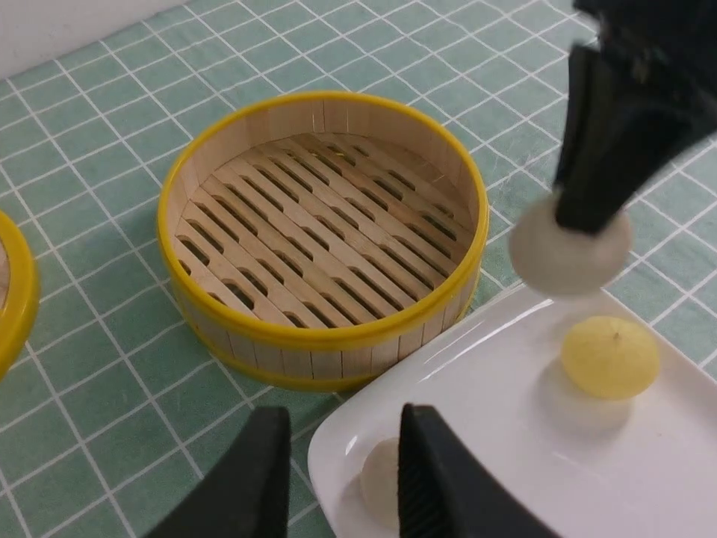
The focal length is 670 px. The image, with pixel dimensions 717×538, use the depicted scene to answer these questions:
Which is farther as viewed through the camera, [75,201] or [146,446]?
[75,201]

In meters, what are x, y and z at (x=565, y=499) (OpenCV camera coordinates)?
(0.117, 0.130, 0.389)

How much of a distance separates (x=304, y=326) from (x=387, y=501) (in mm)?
123

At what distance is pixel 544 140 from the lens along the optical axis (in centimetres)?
59.2

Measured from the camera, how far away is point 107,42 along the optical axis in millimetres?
667

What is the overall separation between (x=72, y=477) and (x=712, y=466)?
0.37 m

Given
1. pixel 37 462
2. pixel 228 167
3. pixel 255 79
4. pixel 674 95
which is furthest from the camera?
pixel 255 79

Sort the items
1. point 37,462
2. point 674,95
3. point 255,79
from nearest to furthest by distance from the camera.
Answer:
point 674,95, point 37,462, point 255,79

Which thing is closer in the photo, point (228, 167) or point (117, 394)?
point (117, 394)

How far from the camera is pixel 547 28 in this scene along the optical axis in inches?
27.59

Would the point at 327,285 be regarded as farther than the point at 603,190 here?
Yes

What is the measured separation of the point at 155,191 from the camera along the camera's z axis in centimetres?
54.0

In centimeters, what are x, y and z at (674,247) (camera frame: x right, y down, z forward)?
(23.5, -1.6, 52.0)

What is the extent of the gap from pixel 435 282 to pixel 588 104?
16.9 cm

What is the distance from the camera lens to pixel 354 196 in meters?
0.50

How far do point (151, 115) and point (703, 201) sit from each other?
466 millimetres

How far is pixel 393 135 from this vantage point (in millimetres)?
519

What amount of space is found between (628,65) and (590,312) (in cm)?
22.0

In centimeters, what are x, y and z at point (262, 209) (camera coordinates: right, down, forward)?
(-7.0, -4.3, 48.8)

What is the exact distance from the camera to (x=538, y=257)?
0.35 metres

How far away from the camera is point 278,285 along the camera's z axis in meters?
0.45

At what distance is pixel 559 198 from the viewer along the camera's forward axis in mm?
330

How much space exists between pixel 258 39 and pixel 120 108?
0.16 m
